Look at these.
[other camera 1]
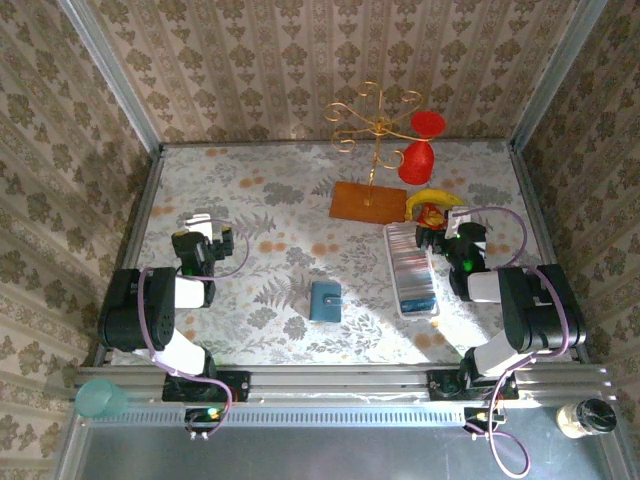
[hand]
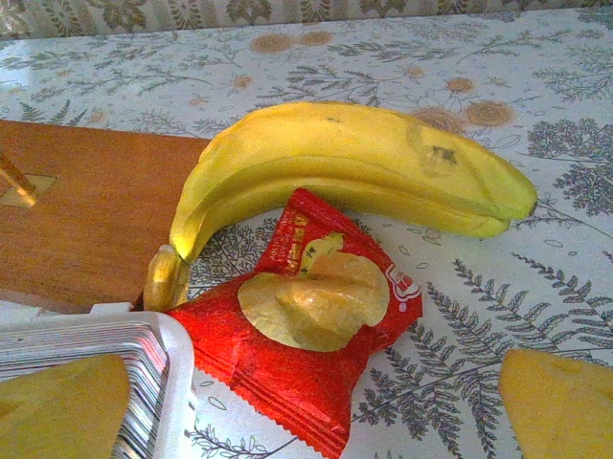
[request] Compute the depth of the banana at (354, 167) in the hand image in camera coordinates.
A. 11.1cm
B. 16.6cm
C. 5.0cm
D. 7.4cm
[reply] B.
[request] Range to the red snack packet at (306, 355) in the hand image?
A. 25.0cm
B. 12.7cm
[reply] B.
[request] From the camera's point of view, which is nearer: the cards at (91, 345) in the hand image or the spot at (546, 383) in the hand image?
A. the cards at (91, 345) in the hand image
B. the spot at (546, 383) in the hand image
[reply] B.
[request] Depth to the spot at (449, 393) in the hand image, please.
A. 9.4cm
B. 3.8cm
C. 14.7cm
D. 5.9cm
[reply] C.
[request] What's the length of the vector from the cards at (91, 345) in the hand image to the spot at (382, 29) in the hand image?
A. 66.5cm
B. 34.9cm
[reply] B.
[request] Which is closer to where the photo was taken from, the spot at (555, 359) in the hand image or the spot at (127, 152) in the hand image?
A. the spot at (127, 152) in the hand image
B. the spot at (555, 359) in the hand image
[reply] B.
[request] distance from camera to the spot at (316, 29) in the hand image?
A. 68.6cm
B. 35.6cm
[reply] B.
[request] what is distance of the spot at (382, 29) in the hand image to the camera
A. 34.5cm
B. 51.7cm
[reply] A.
